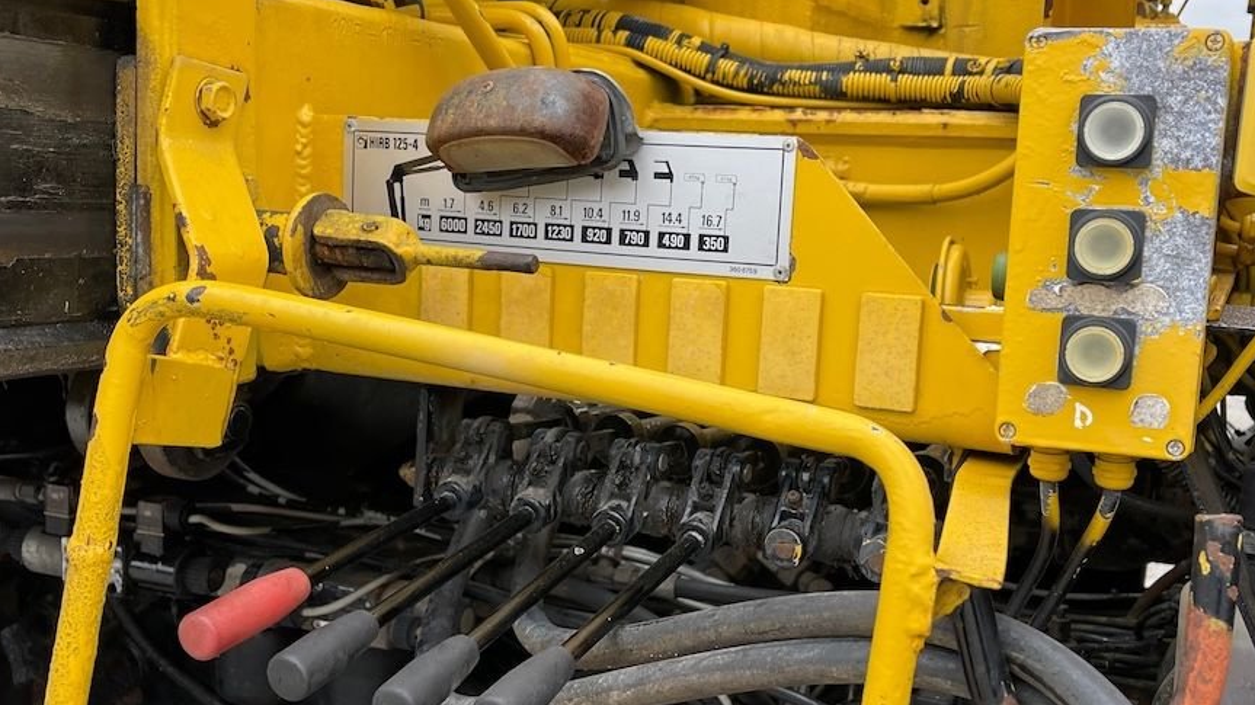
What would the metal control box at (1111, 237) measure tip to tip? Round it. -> approximately 23 cm
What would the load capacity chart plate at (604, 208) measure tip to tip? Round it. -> approximately 27 cm
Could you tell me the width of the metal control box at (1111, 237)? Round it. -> approximately 11 cm
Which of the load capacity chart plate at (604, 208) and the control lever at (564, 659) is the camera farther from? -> the load capacity chart plate
